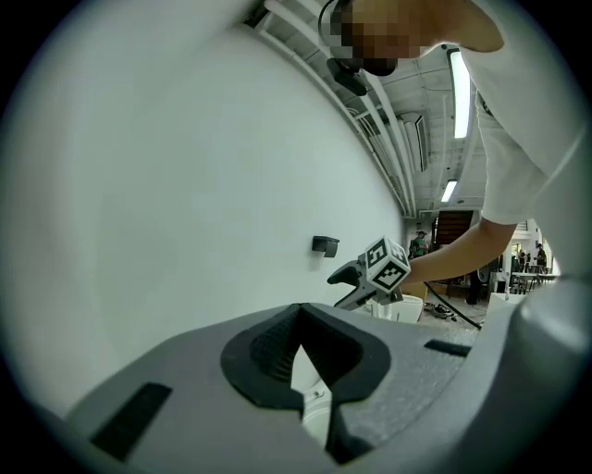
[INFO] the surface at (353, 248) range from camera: 139.2 cm
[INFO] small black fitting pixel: (324, 245)
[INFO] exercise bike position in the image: exercise bike not visible
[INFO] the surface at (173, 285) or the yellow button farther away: not visible
